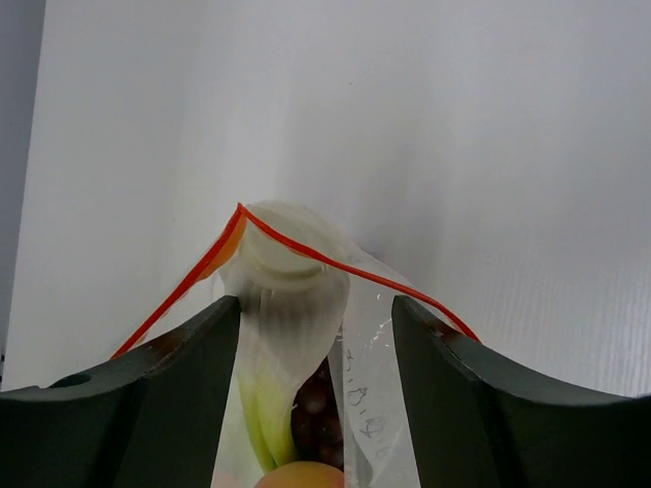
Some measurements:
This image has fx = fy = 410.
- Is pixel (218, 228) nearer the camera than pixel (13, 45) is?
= Yes.
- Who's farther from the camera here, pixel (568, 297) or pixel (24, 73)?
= pixel (24, 73)
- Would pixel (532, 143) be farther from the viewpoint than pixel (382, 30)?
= No.
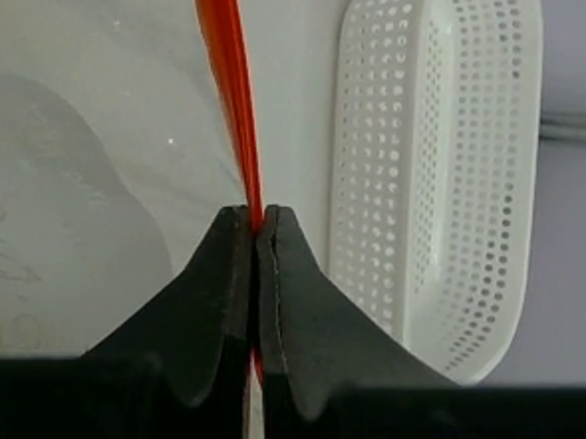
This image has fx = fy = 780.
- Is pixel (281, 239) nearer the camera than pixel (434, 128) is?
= Yes.
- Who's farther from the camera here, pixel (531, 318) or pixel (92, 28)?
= pixel (531, 318)
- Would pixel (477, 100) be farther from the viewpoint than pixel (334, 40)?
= Yes.
